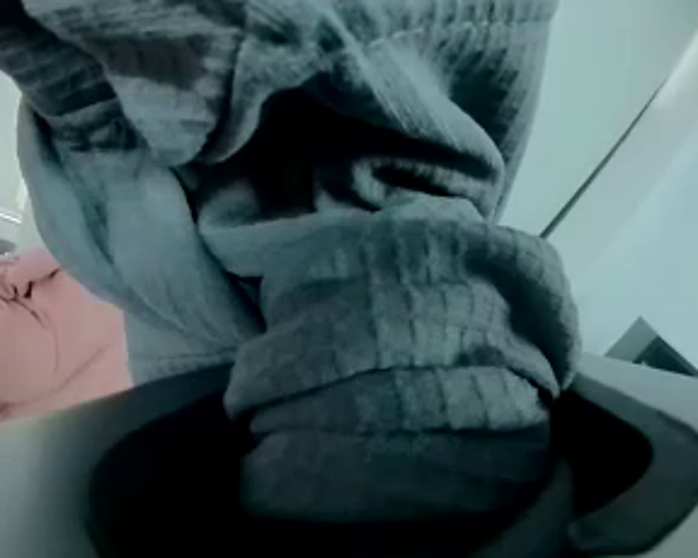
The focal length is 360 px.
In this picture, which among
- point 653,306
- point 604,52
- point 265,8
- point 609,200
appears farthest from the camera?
point 653,306

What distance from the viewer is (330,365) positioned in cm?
7.5

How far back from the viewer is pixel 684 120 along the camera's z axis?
1.055 metres

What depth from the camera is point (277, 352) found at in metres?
0.081

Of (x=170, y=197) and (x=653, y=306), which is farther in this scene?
(x=653, y=306)

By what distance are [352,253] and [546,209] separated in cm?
154.4

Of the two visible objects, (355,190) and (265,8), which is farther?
(355,190)

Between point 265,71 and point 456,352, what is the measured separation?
73 mm

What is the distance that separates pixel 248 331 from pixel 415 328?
0.050 meters

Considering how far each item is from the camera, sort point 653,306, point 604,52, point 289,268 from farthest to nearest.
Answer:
point 653,306 → point 604,52 → point 289,268

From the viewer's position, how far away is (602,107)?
104.0 cm

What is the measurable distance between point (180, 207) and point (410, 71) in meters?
0.070

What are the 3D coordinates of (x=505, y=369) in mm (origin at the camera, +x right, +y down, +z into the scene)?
(32, 20, 75)

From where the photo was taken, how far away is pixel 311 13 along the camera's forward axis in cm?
6.4

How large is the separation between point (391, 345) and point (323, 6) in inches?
2.86

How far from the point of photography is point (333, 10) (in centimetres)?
6.5

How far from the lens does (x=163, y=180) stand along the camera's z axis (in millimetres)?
92

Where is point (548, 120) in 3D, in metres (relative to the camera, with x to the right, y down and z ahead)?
(0.633, -0.480, 0.969)

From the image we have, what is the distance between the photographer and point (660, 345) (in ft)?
4.444

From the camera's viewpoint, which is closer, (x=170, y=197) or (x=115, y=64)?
(x=115, y=64)

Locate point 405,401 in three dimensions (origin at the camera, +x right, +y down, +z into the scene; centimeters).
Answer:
(1.1, 2.4, 7.2)

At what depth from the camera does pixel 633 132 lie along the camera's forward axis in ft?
4.002

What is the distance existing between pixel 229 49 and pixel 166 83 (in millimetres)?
19
